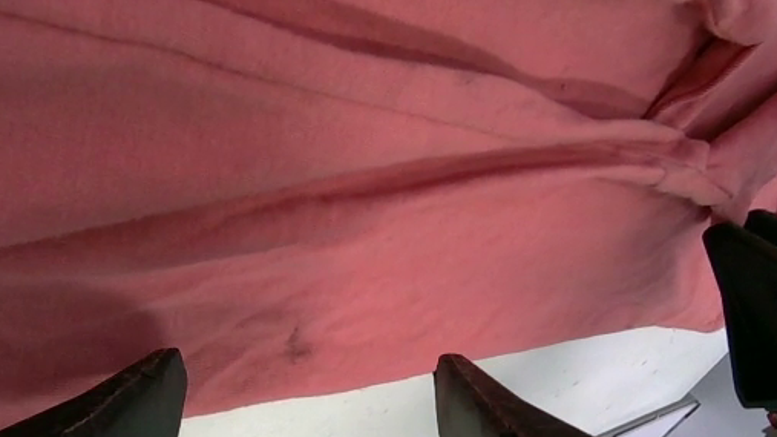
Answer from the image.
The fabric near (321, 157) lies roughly 5.4 centimeters from the fingertips.
